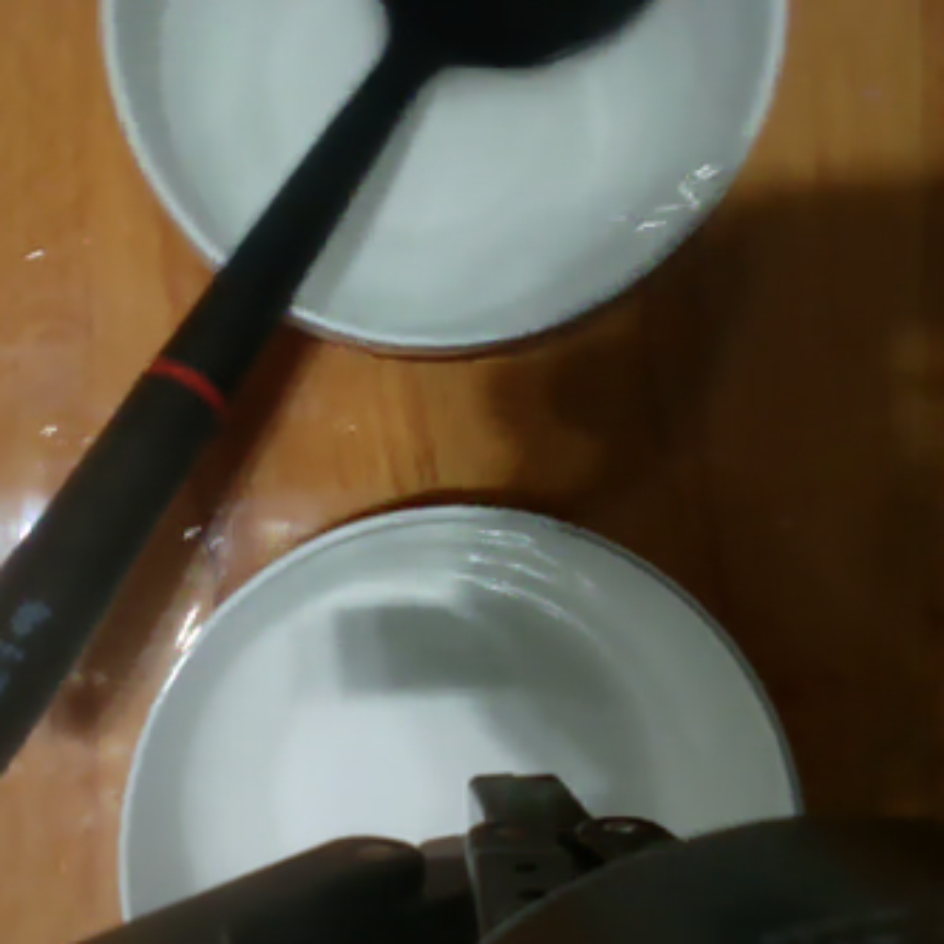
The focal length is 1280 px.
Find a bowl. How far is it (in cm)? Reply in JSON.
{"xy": [460, 642], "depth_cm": 40.8}
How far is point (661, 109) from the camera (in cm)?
38.0
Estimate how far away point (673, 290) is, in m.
0.42
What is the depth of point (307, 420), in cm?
41.8
